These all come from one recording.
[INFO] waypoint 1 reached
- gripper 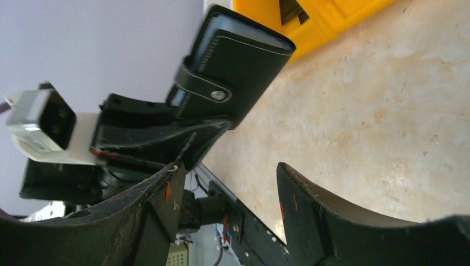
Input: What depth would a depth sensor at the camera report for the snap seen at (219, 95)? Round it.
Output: about 20 centimetres
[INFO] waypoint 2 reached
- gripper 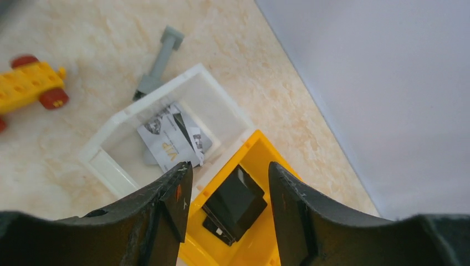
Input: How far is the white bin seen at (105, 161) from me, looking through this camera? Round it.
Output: about 25 centimetres
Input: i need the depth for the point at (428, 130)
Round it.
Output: about 46 centimetres
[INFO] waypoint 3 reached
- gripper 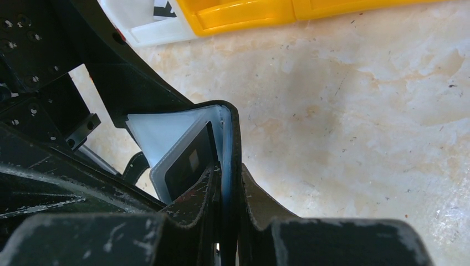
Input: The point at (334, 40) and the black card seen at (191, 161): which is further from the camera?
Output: the point at (334, 40)
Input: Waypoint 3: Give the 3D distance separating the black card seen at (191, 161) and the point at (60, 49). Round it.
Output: about 10 centimetres
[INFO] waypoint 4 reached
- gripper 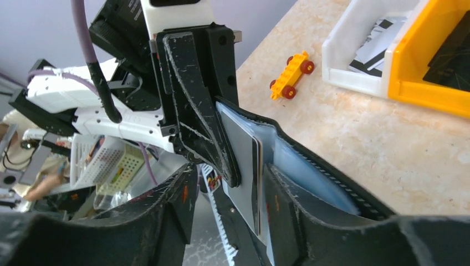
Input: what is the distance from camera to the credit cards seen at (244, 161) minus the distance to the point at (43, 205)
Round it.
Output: about -263 centimetres
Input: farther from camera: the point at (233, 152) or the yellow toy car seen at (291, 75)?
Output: the yellow toy car seen at (291, 75)
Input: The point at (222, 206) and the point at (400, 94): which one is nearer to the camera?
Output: the point at (400, 94)
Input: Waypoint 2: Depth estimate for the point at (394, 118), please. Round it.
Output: about 49 centimetres
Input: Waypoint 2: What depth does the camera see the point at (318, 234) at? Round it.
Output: about 7 centimetres
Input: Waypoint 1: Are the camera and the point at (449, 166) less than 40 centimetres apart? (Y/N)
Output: Y
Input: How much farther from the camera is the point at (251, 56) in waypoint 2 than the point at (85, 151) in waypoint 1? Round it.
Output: 30 centimetres
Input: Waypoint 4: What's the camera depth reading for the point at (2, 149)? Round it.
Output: about 51 centimetres
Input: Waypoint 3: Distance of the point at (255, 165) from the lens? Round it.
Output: about 28 centimetres
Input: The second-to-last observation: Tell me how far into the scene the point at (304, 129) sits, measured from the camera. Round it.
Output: about 25 centimetres
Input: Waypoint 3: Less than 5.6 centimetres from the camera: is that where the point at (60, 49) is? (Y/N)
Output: N
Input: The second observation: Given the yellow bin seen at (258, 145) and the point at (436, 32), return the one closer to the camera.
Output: the yellow bin seen at (258, 145)
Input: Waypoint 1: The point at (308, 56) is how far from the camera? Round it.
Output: about 31 centimetres
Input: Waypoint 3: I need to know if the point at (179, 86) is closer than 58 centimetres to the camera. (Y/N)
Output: Y
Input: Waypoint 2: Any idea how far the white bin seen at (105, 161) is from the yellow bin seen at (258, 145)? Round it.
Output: about 19 centimetres
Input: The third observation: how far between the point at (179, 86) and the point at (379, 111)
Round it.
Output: about 25 centimetres
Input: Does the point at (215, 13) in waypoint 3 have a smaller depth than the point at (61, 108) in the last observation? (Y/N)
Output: Y
